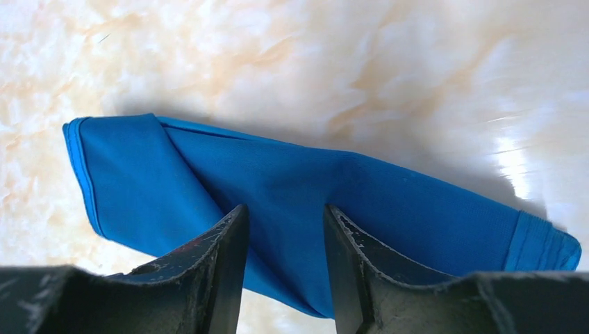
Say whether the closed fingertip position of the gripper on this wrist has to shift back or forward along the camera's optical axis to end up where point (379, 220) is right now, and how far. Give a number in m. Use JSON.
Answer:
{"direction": "back", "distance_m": 0.021}

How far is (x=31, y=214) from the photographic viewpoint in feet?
0.924

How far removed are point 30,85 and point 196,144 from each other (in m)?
0.195

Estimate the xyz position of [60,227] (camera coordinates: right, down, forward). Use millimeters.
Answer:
(-209, 52, 265)

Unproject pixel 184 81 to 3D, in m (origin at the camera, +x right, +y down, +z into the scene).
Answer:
(-0.065, -0.052, 0.177)

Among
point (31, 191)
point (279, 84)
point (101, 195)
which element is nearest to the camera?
point (279, 84)

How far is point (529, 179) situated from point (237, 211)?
11.8 cm

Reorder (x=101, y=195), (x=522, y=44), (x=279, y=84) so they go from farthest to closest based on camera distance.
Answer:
(x=101, y=195) > (x=279, y=84) > (x=522, y=44)

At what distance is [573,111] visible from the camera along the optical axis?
4.24 inches

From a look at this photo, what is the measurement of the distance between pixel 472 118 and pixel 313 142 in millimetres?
70

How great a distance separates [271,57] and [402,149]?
0.078m

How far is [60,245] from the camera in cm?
27.2

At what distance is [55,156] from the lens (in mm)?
247

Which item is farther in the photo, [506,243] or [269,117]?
[269,117]

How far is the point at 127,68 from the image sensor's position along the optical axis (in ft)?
0.634

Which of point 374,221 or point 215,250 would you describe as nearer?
point 215,250

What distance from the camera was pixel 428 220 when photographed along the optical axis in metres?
0.120

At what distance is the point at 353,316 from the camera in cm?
8.3

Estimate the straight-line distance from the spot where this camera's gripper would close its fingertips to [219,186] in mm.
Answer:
36

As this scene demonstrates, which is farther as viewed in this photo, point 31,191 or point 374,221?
point 31,191

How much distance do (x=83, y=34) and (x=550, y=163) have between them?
0.899 feet

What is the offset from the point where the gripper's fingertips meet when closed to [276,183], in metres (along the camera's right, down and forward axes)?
(-0.004, -0.014, -0.008)

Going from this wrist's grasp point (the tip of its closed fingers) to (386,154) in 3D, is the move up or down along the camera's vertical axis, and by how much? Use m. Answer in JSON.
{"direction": "up", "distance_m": 0.027}

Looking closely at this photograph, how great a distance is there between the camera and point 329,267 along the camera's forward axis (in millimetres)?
133

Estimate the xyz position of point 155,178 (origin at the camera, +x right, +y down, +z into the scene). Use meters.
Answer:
(-0.074, 0.005, 0.159)

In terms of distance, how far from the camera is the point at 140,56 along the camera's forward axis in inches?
7.34

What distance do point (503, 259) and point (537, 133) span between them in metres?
0.050
